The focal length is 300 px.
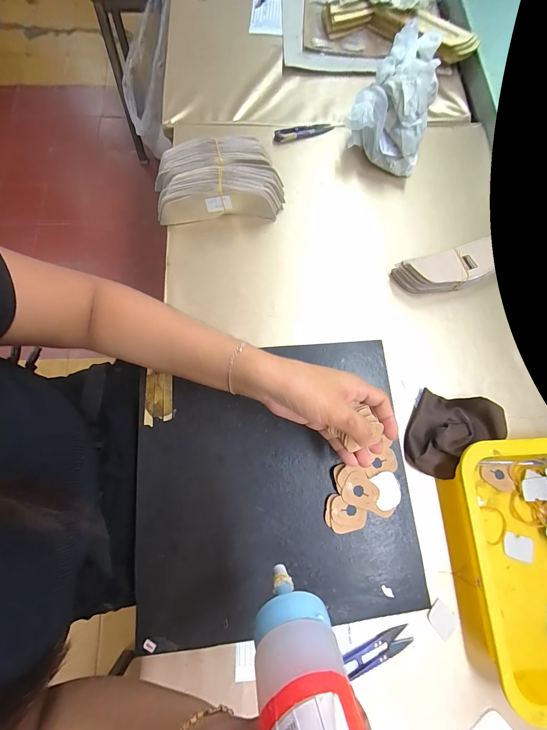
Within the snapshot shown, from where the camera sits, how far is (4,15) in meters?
1.554

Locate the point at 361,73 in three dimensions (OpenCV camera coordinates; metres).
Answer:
(0.156, -0.518, 0.525)

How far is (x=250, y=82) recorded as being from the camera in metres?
0.518

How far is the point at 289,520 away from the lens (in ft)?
1.065

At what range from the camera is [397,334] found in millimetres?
413

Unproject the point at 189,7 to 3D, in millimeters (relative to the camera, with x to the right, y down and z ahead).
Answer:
(-160, -678, 560)

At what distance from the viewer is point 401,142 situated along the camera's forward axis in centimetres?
42.9

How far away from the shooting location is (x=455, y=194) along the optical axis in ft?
1.548

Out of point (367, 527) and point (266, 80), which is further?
point (266, 80)

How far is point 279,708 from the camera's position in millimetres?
129

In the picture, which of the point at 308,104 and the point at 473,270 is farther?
the point at 308,104

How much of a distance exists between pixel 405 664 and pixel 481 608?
0.333 ft

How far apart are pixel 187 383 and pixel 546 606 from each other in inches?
18.90

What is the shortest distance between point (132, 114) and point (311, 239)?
0.611 meters

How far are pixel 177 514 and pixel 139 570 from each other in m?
0.062

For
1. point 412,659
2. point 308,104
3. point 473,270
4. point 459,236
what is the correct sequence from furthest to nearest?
point 308,104 → point 459,236 → point 473,270 → point 412,659

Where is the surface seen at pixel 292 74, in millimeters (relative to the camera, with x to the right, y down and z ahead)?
(34, -518, 528)

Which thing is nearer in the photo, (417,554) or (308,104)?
(417,554)

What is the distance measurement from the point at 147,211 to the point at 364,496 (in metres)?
1.598

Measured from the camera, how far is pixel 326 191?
1.534ft

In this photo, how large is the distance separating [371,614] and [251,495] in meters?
0.172

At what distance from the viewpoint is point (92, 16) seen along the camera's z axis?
4.111 ft

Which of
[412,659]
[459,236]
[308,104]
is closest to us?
[412,659]
